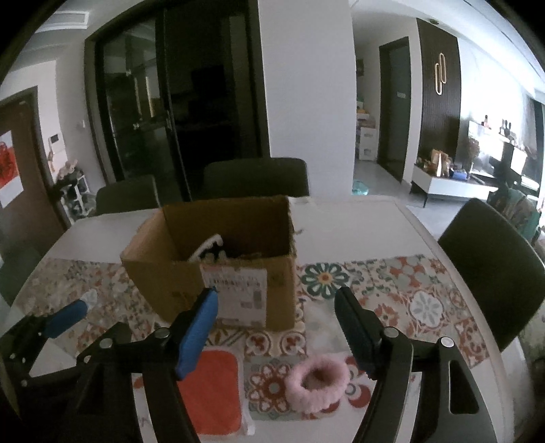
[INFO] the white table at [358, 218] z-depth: 538 millimeters
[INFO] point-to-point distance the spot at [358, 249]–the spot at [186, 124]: 1552 millimeters
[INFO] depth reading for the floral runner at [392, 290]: 340 millimeters
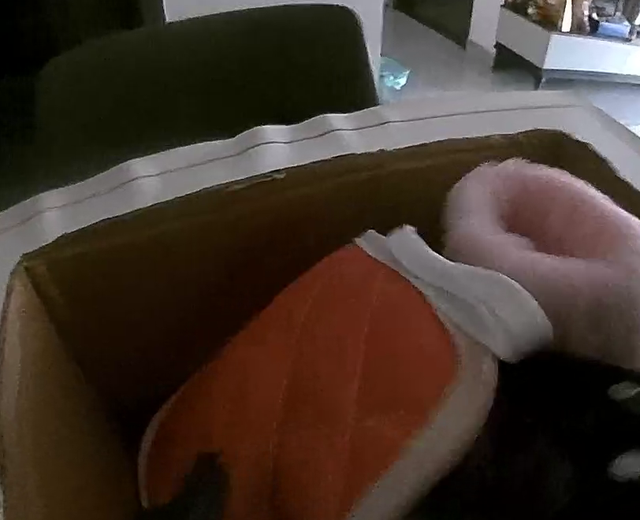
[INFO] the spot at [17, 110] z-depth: 1209 millimeters
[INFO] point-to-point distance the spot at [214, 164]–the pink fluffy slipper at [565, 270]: 386 millimeters
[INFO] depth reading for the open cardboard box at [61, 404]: 145 millimeters
